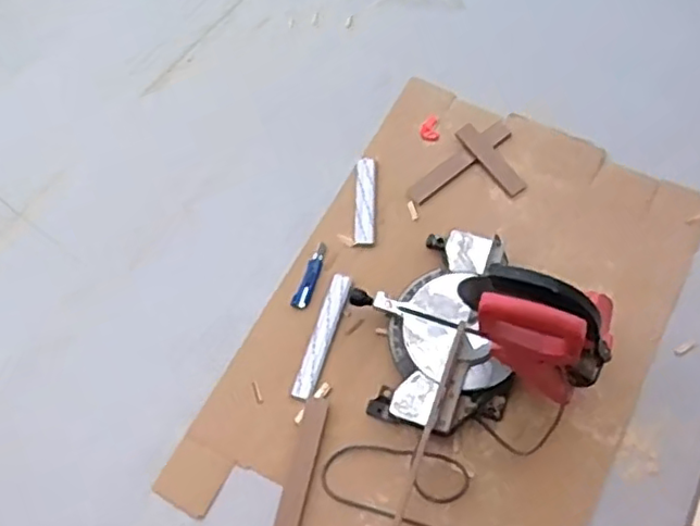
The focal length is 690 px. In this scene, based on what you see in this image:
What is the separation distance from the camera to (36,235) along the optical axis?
160.9 centimetres

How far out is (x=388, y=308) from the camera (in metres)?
1.44

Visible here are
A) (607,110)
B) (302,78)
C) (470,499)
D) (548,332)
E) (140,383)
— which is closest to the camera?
(548,332)

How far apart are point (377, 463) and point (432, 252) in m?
0.47

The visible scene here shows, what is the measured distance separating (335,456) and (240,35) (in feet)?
3.48

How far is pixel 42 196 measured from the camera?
1635mm

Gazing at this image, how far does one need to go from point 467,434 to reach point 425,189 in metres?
0.56

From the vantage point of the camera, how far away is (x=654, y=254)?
1.50m

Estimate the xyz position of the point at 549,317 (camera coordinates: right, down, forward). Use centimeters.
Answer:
(30.3, 8.3, 104.8)

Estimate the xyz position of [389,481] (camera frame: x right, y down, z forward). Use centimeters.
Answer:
(7.8, 43.2, 136.2)

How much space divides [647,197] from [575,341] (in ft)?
2.07

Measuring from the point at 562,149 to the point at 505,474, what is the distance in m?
0.74

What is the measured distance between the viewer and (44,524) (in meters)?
1.44

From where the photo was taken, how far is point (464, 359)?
136.5cm

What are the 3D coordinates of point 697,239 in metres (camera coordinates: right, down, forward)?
(0.752, -0.051, 1.494)

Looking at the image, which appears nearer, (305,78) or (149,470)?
(149,470)

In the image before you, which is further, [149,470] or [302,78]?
[302,78]

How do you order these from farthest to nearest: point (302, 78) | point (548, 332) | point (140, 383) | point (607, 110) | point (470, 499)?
point (607, 110)
point (302, 78)
point (140, 383)
point (470, 499)
point (548, 332)

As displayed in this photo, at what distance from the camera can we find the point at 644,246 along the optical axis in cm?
150.5

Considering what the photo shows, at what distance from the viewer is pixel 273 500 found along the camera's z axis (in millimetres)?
1385

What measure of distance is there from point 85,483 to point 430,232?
3.041 ft

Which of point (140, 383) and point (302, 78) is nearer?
point (140, 383)

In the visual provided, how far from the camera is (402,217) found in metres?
1.59
